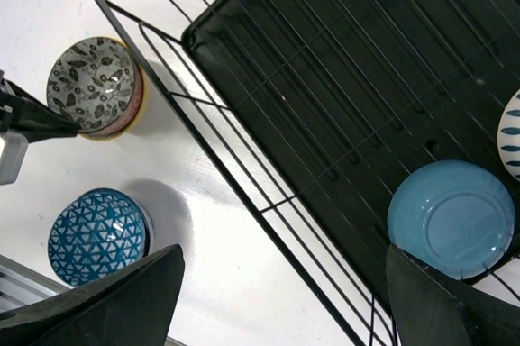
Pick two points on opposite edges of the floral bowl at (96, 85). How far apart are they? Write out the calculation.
Actual size ≈ 12.1 cm
Opposite edges: (61, 55), (137, 119)
Apparent size = √((137 − 61)² + (119 − 55)²) = 99 px
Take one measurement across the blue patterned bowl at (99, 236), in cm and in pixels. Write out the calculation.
Actual size ≈ 12.3 cm
Opposite edges: (49, 256), (142, 212)
Apparent size = √((142 − 49)² + (256 − 212)²) = 103 px
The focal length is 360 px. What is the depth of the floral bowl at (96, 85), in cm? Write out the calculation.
Distance = focal length × actual size ÷ apparent size = 360 × 12.1 ÷ 99 = 44.0 cm
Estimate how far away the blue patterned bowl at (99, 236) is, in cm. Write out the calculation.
Distance = focal length × actual size ÷ apparent size = 360 × 12.3 ÷ 103 = 43.0 cm
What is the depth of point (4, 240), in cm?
53.6
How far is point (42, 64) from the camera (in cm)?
49.2
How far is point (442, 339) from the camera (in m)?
0.090
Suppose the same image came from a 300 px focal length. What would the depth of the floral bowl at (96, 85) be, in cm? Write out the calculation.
Distance = focal length × actual size ÷ apparent size = 300 × 12.1 ÷ 99 = 36.7 cm
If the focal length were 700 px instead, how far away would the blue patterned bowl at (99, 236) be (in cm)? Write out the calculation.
Distance = focal length × actual size ÷ apparent size = 700 × 12.3 ÷ 103 = 83.6 cm
